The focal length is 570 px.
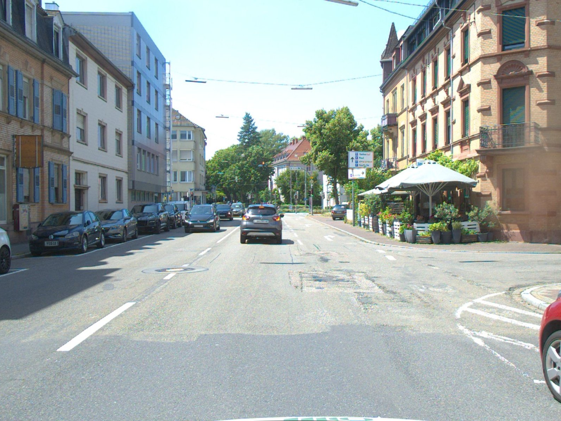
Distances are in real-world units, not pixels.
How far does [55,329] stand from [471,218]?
21.1 meters

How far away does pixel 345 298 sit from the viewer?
963 centimetres

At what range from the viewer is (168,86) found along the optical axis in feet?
183

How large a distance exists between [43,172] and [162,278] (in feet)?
54.4

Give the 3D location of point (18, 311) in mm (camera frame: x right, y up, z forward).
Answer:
(-3949, -1447, 8680)

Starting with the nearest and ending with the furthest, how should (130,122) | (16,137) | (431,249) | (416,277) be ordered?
(416,277) < (431,249) < (16,137) < (130,122)

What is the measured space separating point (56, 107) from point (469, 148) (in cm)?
2001

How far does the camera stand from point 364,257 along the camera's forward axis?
17556 mm

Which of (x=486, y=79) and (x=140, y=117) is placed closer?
(x=486, y=79)

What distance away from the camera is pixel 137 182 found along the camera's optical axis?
140ft

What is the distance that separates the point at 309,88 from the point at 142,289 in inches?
1038

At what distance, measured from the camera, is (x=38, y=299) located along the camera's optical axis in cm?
987

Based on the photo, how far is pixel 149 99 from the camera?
47586 millimetres

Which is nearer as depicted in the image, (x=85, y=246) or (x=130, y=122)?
(x=85, y=246)

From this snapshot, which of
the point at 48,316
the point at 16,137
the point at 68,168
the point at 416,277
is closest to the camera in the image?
the point at 48,316

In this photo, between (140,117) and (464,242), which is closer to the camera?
(464,242)

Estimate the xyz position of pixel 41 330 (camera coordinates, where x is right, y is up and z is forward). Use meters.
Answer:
(-3.02, -1.45, 7.26)

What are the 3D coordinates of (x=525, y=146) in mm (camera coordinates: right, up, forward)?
(10308, 2584, 23514)

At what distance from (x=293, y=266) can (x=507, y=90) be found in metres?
15.8

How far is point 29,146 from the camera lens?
23454 millimetres

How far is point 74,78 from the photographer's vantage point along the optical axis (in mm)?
29663

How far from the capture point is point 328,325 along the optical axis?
24.2 ft

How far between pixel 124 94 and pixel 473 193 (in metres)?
25.7
